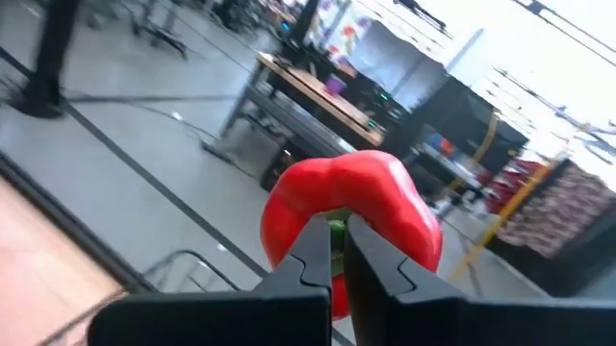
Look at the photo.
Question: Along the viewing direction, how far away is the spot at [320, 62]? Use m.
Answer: About 3.08 metres

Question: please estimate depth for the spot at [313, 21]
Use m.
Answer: About 3.76 metres

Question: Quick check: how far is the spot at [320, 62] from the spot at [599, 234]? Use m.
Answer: About 4.73 metres

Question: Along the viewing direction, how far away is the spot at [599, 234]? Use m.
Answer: About 4.45 metres

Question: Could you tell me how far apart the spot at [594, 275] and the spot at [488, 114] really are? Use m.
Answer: About 3.91 metres

